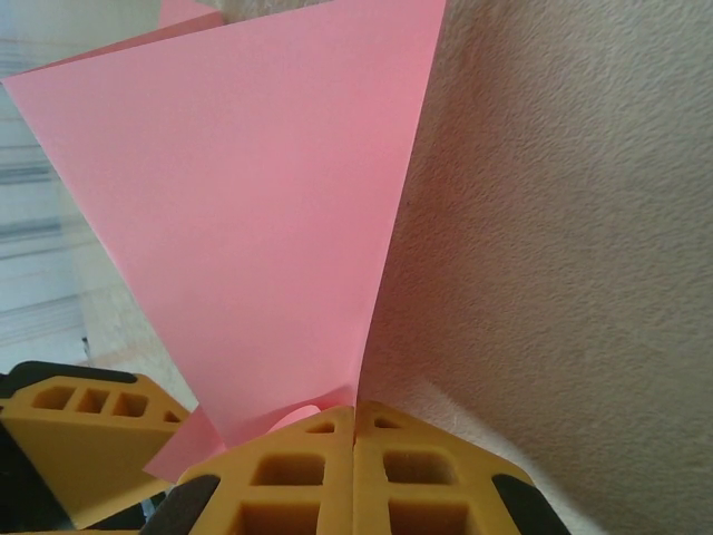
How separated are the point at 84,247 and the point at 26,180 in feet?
0.585

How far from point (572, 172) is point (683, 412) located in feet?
0.129

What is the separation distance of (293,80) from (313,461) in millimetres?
78

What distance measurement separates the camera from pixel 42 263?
584 millimetres

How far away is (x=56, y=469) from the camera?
0.467 ft

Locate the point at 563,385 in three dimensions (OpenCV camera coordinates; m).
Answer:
(0.037, 0.021, 0.078)

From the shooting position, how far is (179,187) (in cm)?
11.0

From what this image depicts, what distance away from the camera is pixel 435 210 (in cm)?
9.1

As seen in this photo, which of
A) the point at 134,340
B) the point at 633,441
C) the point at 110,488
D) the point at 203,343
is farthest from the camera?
the point at 134,340

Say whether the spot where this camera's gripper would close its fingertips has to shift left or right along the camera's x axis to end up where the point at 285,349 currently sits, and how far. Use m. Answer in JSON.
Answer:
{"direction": "left", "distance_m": 0.019}

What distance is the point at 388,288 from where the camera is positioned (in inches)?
4.22

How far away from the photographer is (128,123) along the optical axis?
0.107 m

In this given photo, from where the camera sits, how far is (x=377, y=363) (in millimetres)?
118

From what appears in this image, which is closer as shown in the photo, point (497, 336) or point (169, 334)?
point (497, 336)

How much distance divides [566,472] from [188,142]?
4.26 inches

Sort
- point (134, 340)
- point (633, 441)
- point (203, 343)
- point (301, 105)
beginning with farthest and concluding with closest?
point (134, 340) → point (203, 343) → point (301, 105) → point (633, 441)

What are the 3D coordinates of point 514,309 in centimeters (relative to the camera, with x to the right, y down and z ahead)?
(3.0, 0.8, 8.2)

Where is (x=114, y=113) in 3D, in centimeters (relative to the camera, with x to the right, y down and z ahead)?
(-5.9, -3.7, 10.7)

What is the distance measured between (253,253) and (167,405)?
0.251 ft

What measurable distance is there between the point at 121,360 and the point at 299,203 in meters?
0.406

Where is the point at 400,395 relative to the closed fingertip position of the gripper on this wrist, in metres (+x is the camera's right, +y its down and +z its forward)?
(0.011, 0.000, 0.019)

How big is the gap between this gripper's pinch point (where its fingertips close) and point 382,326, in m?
0.027

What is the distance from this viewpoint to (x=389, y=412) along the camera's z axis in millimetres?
85

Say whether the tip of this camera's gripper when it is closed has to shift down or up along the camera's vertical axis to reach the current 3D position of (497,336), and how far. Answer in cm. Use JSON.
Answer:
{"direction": "up", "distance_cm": 2.0}

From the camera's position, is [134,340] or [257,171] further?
[134,340]

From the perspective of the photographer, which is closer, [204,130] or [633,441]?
[633,441]

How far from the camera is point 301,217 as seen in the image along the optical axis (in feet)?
0.345
